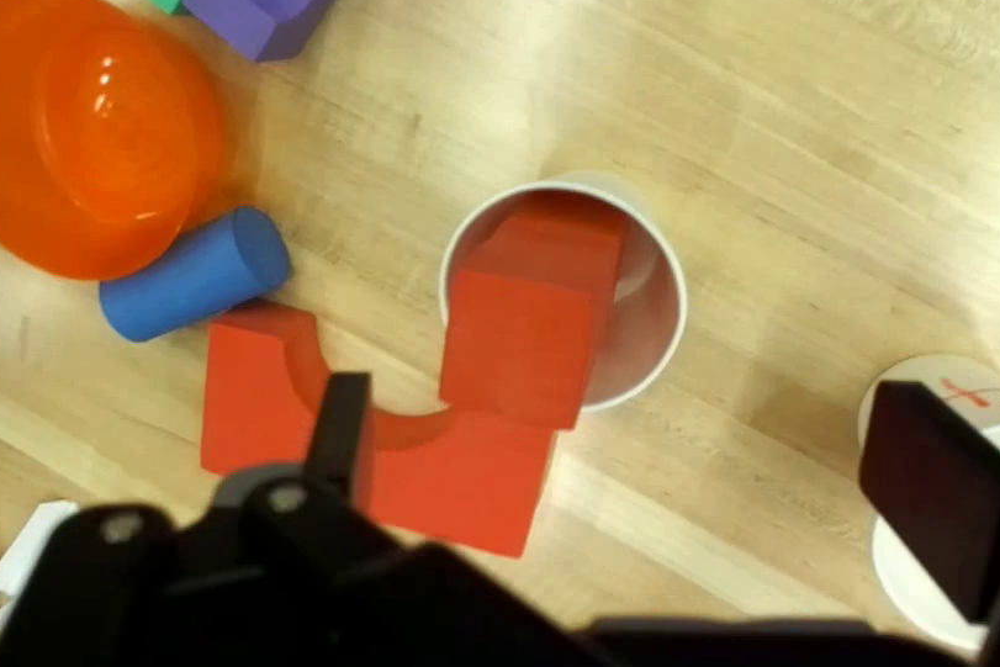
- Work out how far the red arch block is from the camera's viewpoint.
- 38.0 cm
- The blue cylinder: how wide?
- 3.4 cm
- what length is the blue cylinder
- 8.2 cm
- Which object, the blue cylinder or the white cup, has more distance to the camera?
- The blue cylinder
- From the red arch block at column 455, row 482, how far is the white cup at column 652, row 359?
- 12.0 cm
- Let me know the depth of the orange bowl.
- 41.1 cm
